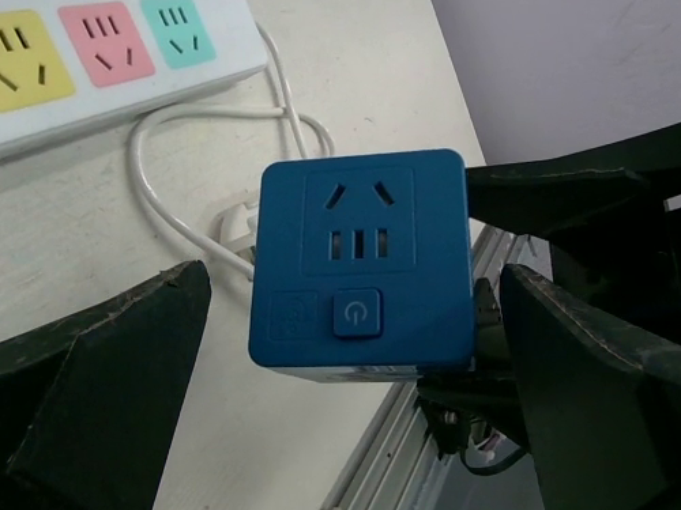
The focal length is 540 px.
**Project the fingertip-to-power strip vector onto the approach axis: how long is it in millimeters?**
~112mm

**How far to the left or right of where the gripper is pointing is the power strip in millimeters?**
left 114mm

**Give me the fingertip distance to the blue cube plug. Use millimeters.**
~11mm

